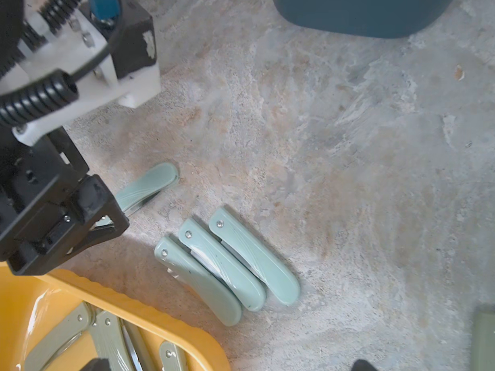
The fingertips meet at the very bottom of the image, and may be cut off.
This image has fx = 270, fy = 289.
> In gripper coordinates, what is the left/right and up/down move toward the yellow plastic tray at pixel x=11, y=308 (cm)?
21.6 cm to the left and 11.0 cm down
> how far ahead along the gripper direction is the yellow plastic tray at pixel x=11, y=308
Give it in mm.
136 mm
